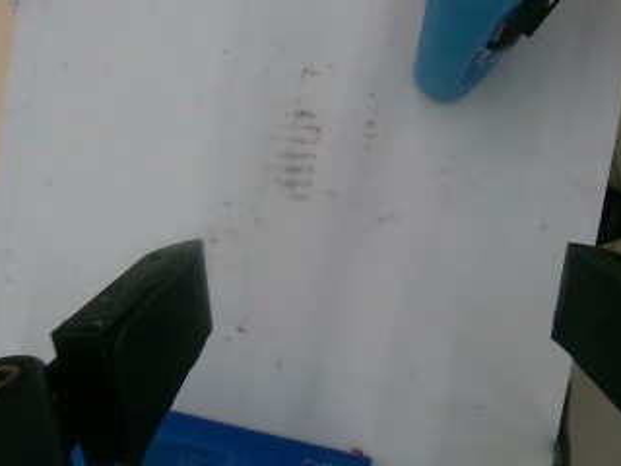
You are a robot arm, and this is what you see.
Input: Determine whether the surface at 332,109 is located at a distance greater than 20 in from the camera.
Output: Nope.
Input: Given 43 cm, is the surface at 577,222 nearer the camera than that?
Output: Yep.
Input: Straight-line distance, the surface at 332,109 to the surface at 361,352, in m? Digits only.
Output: 0.194
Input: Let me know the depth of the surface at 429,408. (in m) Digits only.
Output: 0.322
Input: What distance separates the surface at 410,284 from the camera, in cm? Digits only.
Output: 32.5
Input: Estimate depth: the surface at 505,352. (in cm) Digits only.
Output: 31.3
